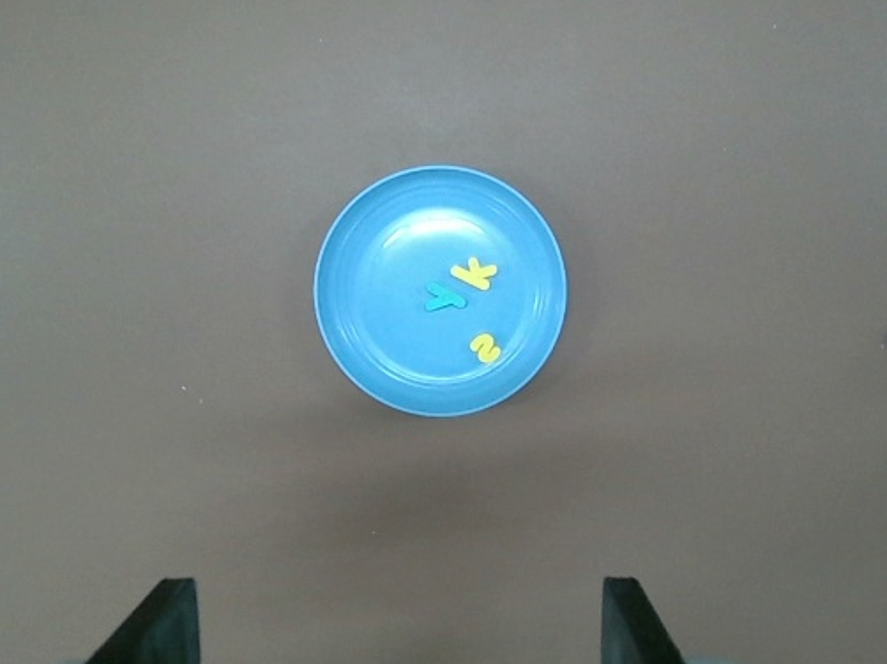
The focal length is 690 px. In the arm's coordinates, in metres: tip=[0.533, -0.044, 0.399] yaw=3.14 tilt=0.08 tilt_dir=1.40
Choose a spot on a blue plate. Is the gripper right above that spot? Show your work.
Blue plate: pixel (442, 269)
Going straight down, the gripper lands at: (439, 327)
Gap right in the image ≈ 0.004 m
Gap up in the image ≈ 0.047 m
Image right, in the arm's axes = (cos(yaw), sin(yaw)) = (cos(3.14), sin(3.14)) = (-1.000, 0.002)
Image up, in the arm's axes = (-sin(yaw), cos(yaw)) = (-0.002, -1.000)
Move = gap right · image right + gap up · image up = 0.004 · (-1.000, 0.002) + 0.047 · (-0.002, -1.000) = (-0.004, -0.047) m
Target = tip + move = (0.533, -0.044) + (-0.004, -0.047) = (0.529, -0.091) m
Length of the move = √((-0.004)² + (-0.047)²) = 0.047 m
Lined up (within 0.02 m)? 0.047 ≥ 0.02, so no
